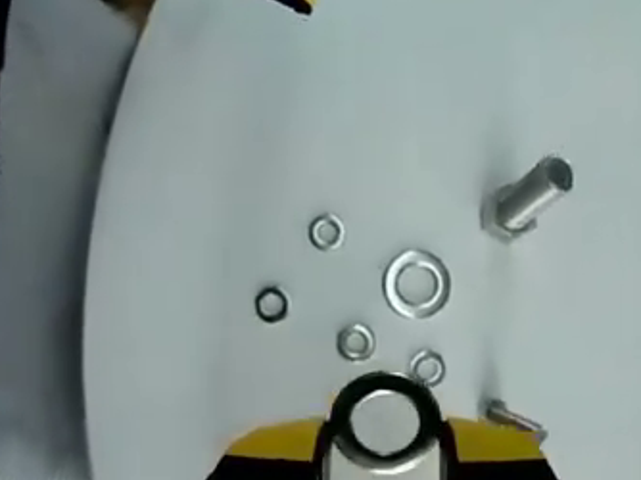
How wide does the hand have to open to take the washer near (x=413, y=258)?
3.6 cm

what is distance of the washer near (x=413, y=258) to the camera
21.6 cm

